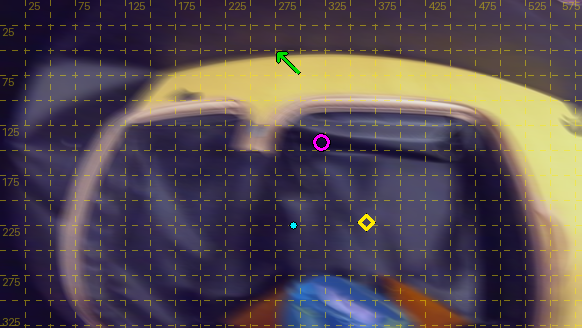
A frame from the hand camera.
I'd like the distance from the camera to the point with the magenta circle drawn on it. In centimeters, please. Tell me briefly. Roughly 22.7 cm from the viewpoint.
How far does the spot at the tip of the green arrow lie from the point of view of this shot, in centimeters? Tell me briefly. I'd estimate 38.9 cm.
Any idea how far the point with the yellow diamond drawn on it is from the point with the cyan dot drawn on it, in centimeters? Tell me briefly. About 6.7 cm, straight-line.
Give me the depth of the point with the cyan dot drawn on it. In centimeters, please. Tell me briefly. Roughly 19.4 cm.
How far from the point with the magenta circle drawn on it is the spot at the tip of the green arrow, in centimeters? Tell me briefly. Just about 27.6 cm.
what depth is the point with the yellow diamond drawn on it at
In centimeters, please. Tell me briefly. Around 19.3 cm.
